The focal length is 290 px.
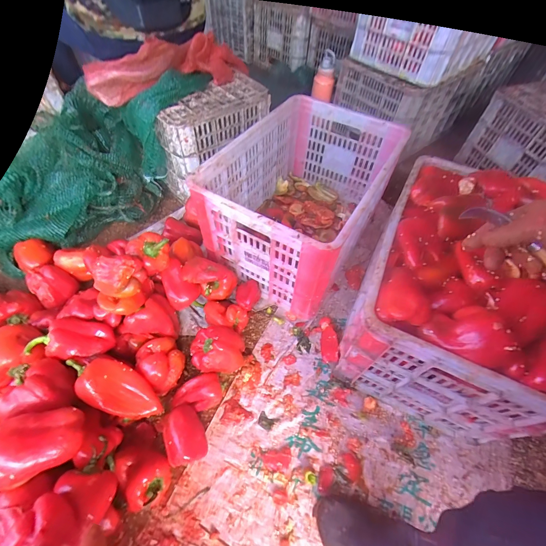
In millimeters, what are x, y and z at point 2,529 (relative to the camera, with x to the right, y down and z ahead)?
(-371, 352, 397)

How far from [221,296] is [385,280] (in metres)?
0.39

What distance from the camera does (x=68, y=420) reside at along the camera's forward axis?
45.0 cm

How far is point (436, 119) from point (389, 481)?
1.31m

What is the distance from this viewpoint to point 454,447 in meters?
0.60

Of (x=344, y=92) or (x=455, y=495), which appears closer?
(x=455, y=495)

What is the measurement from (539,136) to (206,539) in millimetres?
1375

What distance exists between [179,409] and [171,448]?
6.4 cm

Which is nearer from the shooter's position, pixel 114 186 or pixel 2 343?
pixel 2 343

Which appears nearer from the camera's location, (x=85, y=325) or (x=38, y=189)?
(x=85, y=325)

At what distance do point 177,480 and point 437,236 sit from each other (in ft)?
2.21

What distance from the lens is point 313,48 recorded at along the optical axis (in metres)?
1.18

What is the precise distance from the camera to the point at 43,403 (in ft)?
1.55

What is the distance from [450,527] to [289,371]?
0.45 m

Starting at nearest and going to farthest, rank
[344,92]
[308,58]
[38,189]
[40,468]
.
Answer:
[40,468]
[38,189]
[344,92]
[308,58]

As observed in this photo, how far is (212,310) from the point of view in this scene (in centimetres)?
67.4

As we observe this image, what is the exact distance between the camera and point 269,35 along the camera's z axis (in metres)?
1.36

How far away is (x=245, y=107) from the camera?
2.694 ft

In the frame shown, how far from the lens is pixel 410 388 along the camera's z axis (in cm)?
55.3

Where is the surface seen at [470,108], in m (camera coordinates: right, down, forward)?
(0.973, -0.812, 1.422)

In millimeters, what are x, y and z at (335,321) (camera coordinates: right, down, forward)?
(164, 127, 753)

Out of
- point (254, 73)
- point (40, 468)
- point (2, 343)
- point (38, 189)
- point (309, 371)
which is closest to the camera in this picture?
point (40, 468)

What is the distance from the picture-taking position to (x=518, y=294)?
45.4 centimetres
